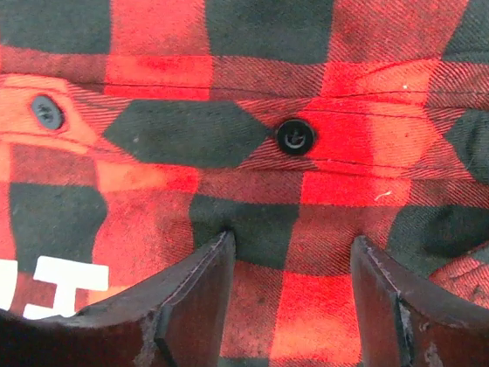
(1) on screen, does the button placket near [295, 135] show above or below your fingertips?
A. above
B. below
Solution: A. above
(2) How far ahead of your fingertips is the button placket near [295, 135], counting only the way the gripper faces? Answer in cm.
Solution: 1.7 centimeters
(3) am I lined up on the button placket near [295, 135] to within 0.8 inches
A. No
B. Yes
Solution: A. No
